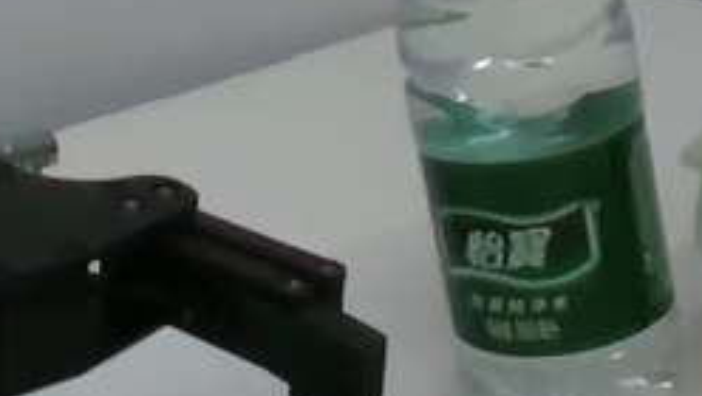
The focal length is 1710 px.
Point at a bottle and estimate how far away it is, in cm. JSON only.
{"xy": [513, 24], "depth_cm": 41.5}
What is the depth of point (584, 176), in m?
0.419
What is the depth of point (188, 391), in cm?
52.0
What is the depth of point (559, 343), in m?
0.428
